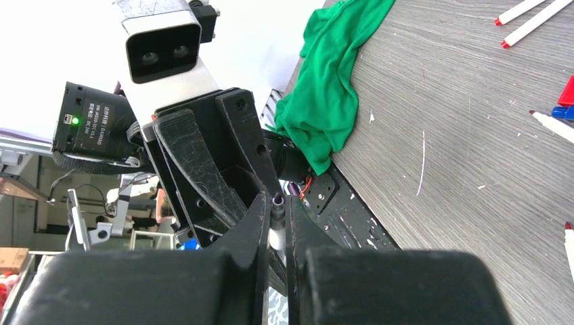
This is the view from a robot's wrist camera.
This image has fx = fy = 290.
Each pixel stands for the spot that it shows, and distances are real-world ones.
[INFO] distance between the spot at (101, 43) and the spot at (342, 126): 51.6 cm.
[INFO] closer to viewer the spot at (524, 141) vs the spot at (342, 126): The spot at (524, 141).
[INFO] depth of the spot at (350, 47): 48.5 cm.
[INFO] the spot at (298, 175) distance to camera: 53.3 cm.
[INFO] nearer item, the spot at (101, 43) vs the spot at (373, 54): The spot at (373, 54).
[INFO] the spot at (238, 78) camera range: 72.6 cm.
[INFO] 3D distance between the spot at (238, 78) and the spot at (298, 175): 33.4 cm.
